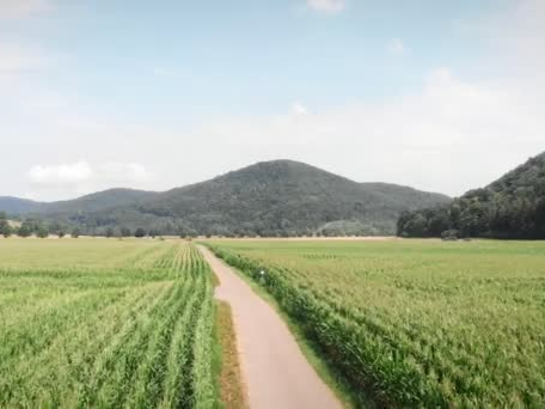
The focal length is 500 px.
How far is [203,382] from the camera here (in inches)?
541

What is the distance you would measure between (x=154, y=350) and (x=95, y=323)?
5.44 metres

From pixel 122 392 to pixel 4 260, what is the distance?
56.5 metres

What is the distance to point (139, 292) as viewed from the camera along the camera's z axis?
105ft

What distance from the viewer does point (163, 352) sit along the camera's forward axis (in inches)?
665

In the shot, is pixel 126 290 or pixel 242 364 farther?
pixel 126 290

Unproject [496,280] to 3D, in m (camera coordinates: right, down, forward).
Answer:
(14.67, 4.99, 33.80)

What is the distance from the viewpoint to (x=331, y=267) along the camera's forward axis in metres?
45.3

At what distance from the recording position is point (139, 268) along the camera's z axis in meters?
52.7

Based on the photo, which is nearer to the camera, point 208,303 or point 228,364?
point 228,364

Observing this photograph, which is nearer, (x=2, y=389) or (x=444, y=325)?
(x=2, y=389)

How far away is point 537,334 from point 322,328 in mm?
7750

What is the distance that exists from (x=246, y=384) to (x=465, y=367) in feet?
20.4

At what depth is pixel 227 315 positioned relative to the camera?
26.8 m

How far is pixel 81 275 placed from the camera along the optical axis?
46.1 m

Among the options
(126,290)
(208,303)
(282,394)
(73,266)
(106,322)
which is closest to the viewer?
(282,394)

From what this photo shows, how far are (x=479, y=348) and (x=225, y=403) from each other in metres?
7.01

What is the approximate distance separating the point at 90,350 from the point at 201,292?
17470 mm

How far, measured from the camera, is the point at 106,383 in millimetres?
12749

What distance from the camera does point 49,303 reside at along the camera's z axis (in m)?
25.5

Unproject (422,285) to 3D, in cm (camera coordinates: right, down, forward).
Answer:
(896, 484, 3064)

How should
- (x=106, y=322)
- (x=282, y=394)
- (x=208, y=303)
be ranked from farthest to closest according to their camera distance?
(x=208, y=303) → (x=106, y=322) → (x=282, y=394)

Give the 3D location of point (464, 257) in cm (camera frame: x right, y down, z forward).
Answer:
(2188, 609, 5871)
